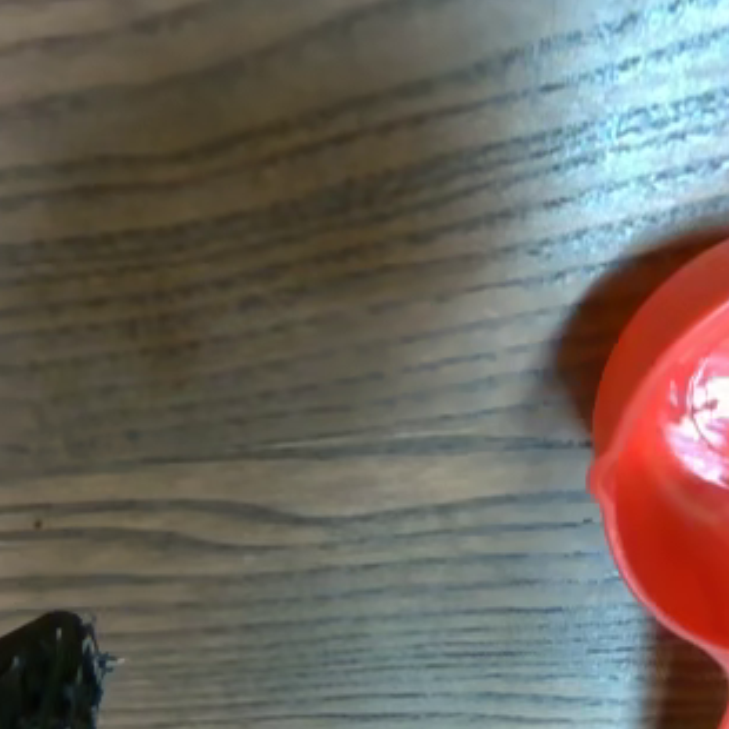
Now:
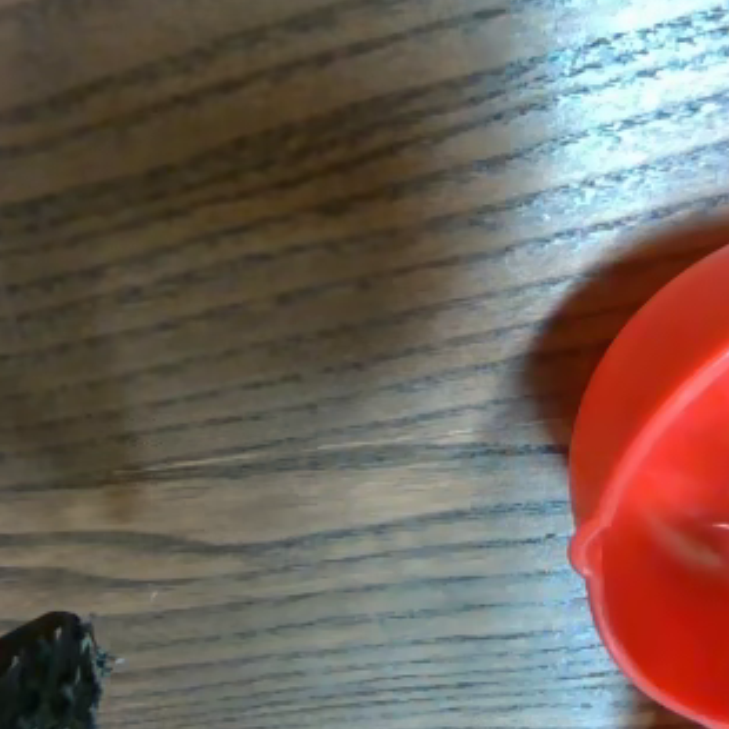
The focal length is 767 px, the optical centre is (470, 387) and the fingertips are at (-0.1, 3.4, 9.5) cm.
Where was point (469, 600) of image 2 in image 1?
[515, 576]
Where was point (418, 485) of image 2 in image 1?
[477, 472]
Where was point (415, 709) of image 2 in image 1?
[463, 673]
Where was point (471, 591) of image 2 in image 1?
[518, 567]
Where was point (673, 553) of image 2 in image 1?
[679, 504]
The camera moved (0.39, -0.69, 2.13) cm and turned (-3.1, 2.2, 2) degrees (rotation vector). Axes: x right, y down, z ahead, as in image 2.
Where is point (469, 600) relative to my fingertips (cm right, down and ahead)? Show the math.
Same point in image 1: (515, 576)
Lens distortion: small
Without the rotation = (515, 576) rotated by (3.1, -2.2, -2) degrees = (491, 531)
Parallax in y = 531 - 600 = -69 px
Pixels from centre = 531 - 387 = 144 px
Depth = (focal length * move down - pixels from centre * move ahead) / parallax = (767 * (-0.69) - 144 * 2.13) / (-69) = (-529.23 - 306.72) / (-69) = -835.95 / (-69) = 12.1 cm
Right of the camera = (x - centre x) * depth / focal length = (469 - 470) * 12.1 / 767 = 0.0 cm
Down from the camera = (y - centre y) * depth / focal length = (600 - 387) * 12.1 / 767 = 3.4 cm
From the fingertips = (right, down, depth) - fingertips = (0.0, 3.4, 12.1) - (-0.1, 3.4, 9.5) = (0.1, 0.0, 2.6) cm
Is that point where the fingertips would close? no
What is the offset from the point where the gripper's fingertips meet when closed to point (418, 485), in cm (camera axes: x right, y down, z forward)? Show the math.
Same point in image 1: (477, 472)
Lens distortion: small
Without the rotation = (477, 472) rotated by (3.1, -2.2, -2) degrees = (450, 430)
Parallax in y = 430 - 485 = -55 px
Pixels from centre = 430 - 387 = 43 px
Depth = (focal length * move down - pixels from centre * move ahead) / parallax = (767 * (-0.69) - 43 * 2.13) / (-55) = (-529.23 - 91.59) / (-55) = -620.82 / (-55) = 11.3 cm
Right of the camera = (x - centre x) * depth / focal length = (418 - 470) * 11.3 / 767 = -0.8 cm
Down from the camera = (y - centre y) * depth / focal length = (485 - 387) * 11.3 / 767 = 1.4 cm
From the fingertips = (right, down, depth) - fingertips = (-0.8, 1.4, 11.3) - (-0.1, 3.4, 9.5) = (-0.7, -2.0, 1.8) cm
Is that point where the fingertips would close? no
